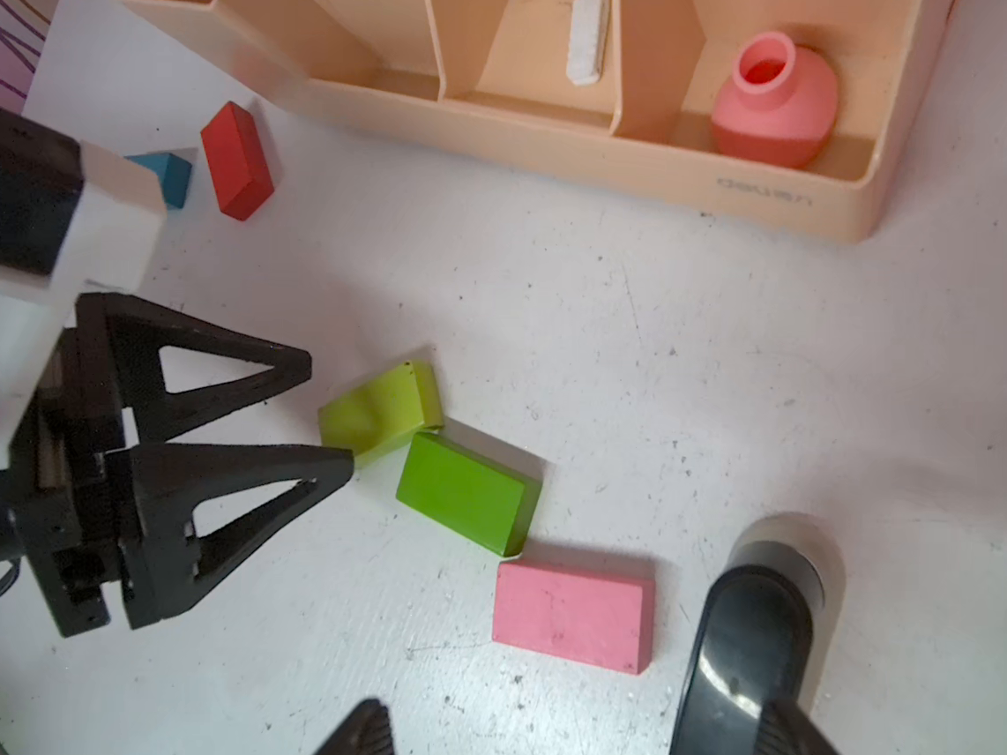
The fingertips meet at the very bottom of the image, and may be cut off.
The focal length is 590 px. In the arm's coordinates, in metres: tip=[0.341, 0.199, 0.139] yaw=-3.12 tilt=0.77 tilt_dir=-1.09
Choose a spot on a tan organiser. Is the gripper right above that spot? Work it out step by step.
Tan organiser: at (676, 180)
Where the gripper would land: (691, 652)
Gap right in the picture ≈ -0.005 m
Gap up in the picture ≈ 0.141 m
Picture right, in the arm's axes = (cos(yaw), sin(yaw)) = (cos(-3.12), sin(-3.12)) = (-1.000, -0.022)
Picture up, in the arm's axes = (-sin(yaw), cos(yaw)) = (0.022, -1.000)
Move = gap right × picture right + gap up × picture up = -0.005 × (-1.000, -0.022) + 0.141 × (0.022, -1.000) = (0.008, -0.141) m
Goal = tip + move = (0.341, 0.199) + (0.008, -0.141) = (0.349, 0.058) m
Length of the move = √(0.008² + (-0.141)²) = 0.141 m
Lined up (within 0.02 m)? 0.141 ≥ 0.02, so no
